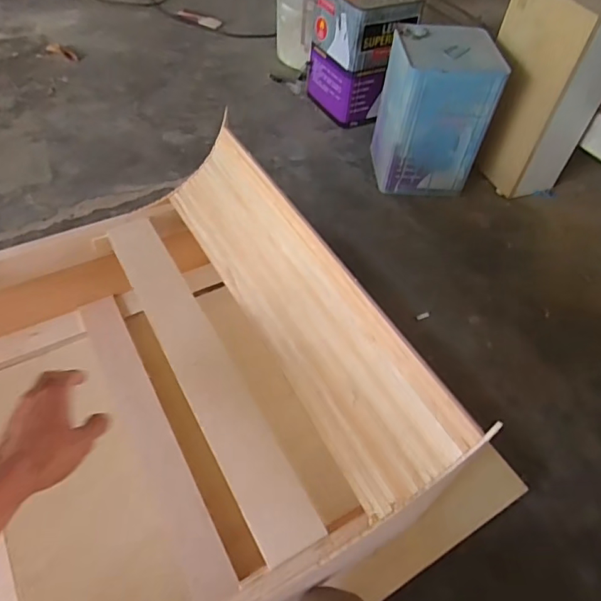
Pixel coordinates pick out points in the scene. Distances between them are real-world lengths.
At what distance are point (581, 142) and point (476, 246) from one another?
1.273 ft

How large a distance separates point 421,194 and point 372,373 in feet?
2.811

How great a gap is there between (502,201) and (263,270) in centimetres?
85.8

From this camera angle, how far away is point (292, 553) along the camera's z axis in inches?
21.97

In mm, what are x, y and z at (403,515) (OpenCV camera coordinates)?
(147, 307, 703)

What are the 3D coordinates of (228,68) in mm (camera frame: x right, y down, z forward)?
(-254, -815, 1733)

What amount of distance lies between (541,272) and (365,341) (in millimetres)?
745

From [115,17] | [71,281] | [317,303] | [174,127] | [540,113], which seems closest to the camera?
[317,303]

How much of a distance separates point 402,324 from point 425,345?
69 millimetres

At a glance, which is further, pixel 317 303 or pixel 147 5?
pixel 147 5

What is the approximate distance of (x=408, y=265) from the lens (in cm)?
116.5

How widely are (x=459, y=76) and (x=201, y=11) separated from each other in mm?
1318

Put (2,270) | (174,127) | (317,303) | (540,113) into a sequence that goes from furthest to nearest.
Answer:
(174,127)
(540,113)
(2,270)
(317,303)

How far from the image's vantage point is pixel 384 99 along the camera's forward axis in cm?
130.8

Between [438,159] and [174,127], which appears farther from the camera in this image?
[174,127]

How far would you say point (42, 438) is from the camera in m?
0.429

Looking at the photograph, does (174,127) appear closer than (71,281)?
No

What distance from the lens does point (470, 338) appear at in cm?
105.7

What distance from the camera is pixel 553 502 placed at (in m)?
0.849

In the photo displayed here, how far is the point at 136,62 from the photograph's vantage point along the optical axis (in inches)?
68.66

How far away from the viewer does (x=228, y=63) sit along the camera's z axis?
1.752m

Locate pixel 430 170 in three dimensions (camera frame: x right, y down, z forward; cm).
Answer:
(33.6, -33.7, 128.0)

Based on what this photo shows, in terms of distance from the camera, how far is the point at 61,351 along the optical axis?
928 millimetres
